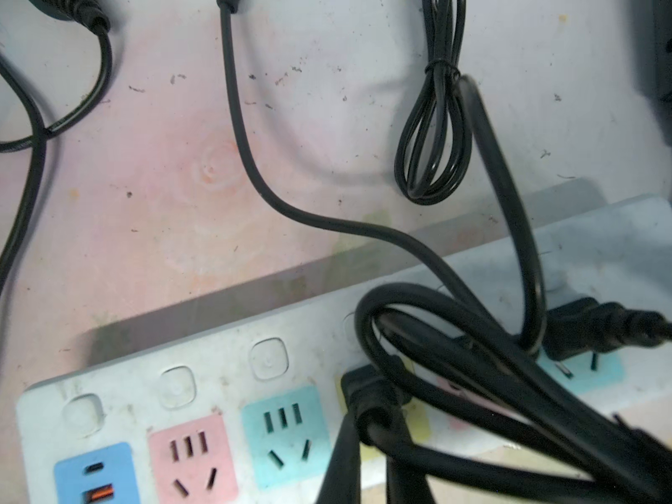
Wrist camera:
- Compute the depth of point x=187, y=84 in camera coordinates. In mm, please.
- ~180mm
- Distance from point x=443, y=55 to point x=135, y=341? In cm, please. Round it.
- ~21cm
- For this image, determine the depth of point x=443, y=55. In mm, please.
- ~133mm
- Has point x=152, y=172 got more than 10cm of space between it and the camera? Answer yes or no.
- yes
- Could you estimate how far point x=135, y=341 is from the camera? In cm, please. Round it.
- ~17cm
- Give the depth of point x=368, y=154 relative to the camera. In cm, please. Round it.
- ~16cm
